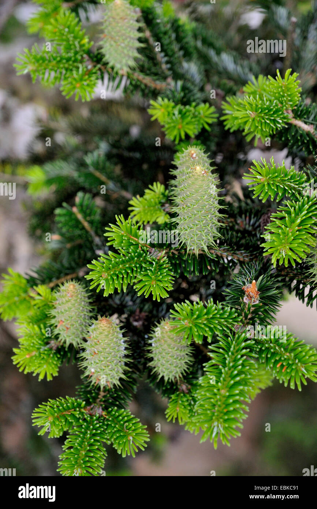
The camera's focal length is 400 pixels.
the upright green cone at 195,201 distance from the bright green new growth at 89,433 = 22.3cm.
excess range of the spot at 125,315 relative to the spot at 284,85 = 7.0cm.
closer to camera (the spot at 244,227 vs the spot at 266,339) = The spot at 266,339.
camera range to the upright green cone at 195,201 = 33.1cm.
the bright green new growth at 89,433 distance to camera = 34.8cm.
